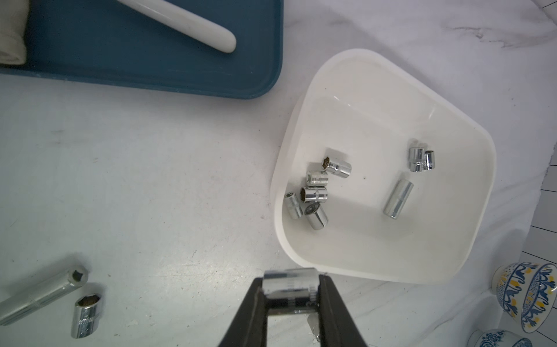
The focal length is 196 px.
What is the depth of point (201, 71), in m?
0.163
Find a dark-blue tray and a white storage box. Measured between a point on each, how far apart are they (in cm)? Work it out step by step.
Dark-blue tray: pixel (151, 60), depth ≈ 15.1 cm
White storage box: pixel (301, 120), depth ≈ 13.5 cm
Offset across the image ≈ 12.4 cm
Depth offset = 15.1 - 13.5 = 1.6 cm
Distance = √(offset across the image² + depth offset²) = √(12.4² + 1.6²) = 12.5 cm
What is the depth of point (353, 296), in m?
0.263
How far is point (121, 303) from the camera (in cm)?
17.1
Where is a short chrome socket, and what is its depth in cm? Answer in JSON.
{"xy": [289, 284], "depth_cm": 8.0}
